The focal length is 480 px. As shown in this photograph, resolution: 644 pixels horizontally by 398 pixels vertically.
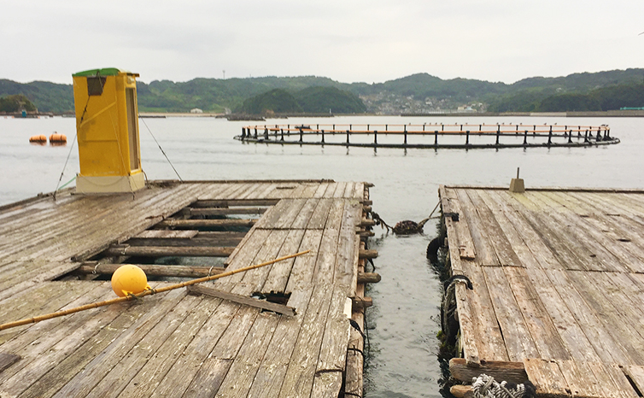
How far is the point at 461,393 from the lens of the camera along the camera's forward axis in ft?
12.0

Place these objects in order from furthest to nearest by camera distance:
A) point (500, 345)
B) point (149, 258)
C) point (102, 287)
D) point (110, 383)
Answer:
point (149, 258)
point (102, 287)
point (500, 345)
point (110, 383)

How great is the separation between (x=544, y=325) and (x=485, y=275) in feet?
4.71

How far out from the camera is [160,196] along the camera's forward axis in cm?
1122

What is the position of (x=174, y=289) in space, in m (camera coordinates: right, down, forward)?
(-1.66, 1.01, 5.34)

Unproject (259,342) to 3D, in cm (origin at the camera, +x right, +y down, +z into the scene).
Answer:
(-54, 122, 410)

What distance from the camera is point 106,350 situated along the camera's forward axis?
3899 millimetres

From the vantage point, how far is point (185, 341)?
4081mm

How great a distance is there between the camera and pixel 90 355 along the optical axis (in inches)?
152

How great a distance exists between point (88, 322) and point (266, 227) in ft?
12.6

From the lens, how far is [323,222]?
834 centimetres

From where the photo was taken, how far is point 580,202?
436 inches

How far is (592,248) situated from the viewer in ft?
24.4

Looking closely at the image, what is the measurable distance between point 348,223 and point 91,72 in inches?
270

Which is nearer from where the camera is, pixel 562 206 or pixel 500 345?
pixel 500 345

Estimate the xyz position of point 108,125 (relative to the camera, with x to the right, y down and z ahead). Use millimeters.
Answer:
(-4848, -1678, 10735)

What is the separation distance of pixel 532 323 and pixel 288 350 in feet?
8.21

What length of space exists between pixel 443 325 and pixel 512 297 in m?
1.70

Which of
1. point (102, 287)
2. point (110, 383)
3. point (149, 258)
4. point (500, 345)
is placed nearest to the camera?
point (110, 383)

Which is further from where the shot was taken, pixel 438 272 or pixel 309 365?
pixel 438 272

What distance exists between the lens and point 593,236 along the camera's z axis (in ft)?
26.6

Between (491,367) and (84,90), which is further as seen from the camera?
(84,90)

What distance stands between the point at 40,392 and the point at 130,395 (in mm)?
670
